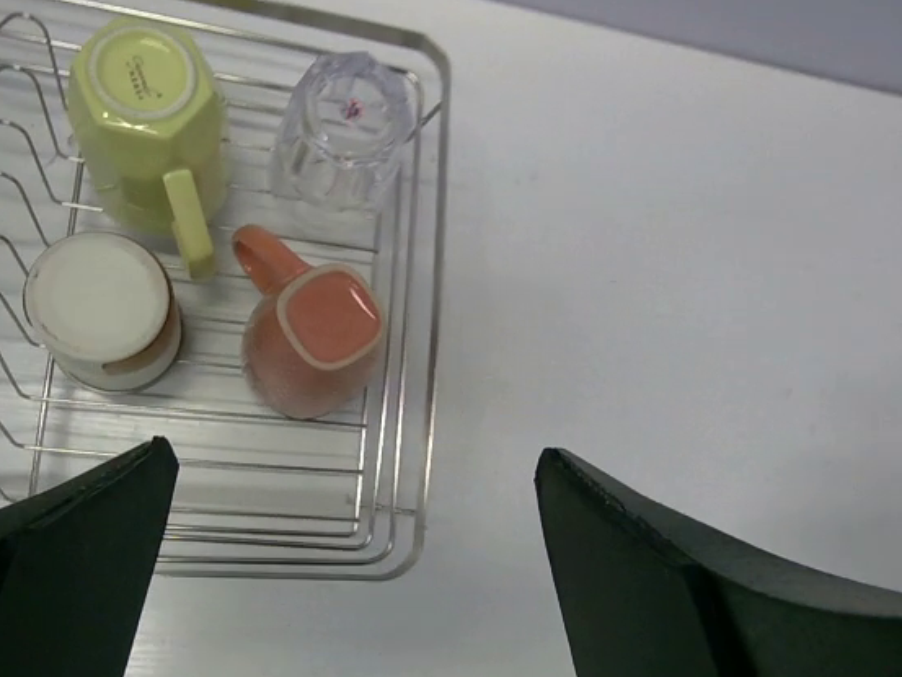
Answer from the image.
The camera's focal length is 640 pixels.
Question: The pale yellow mug seen at x=144, y=100 — how wide is it in reality?
Answer: A gripper closing on the pale yellow mug seen at x=144, y=100 needs an opening of about 2.7 inches.

Question: how long is the pale yellow mug seen at x=144, y=100 actually, not in the image
Answer: In real life, the pale yellow mug seen at x=144, y=100 is about 4.6 inches long.

Question: How far is it from the pale yellow mug seen at x=144, y=100 over to the salmon-pink mug seen at x=313, y=336?
Answer: The pale yellow mug seen at x=144, y=100 and the salmon-pink mug seen at x=313, y=336 sit about 5.3 inches from each other.

